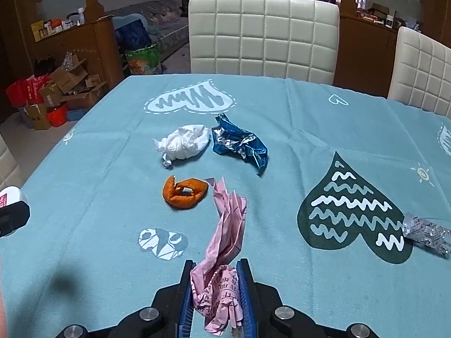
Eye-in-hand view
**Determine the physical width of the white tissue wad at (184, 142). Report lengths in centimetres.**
Something like 4.2 cm.

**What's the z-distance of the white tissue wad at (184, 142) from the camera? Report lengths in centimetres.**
Close to 29.7 cm.

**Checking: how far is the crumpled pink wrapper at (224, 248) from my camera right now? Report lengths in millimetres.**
I'd estimate 113 mm.

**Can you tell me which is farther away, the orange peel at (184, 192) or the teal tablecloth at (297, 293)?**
The orange peel is more distant.

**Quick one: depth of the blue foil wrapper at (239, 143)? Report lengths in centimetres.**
Its depth is about 29.9 cm.

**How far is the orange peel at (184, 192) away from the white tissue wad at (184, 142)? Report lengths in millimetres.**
Just about 70 mm.

